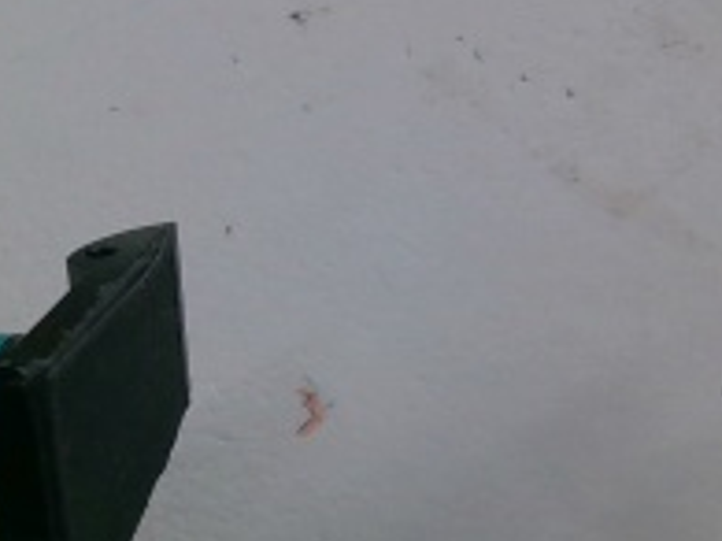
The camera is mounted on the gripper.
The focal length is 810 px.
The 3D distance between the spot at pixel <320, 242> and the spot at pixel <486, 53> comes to 8.8 cm.
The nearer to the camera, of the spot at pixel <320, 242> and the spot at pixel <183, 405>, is the spot at pixel <183, 405>.
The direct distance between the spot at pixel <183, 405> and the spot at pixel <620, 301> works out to 11.5 cm.
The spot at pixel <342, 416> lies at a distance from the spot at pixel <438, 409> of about 2.0 cm.
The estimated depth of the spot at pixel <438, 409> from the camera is 17.1 cm.
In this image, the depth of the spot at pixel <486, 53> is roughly 24.2 cm.
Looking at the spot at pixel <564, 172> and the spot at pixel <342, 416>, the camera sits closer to the spot at pixel <342, 416>.
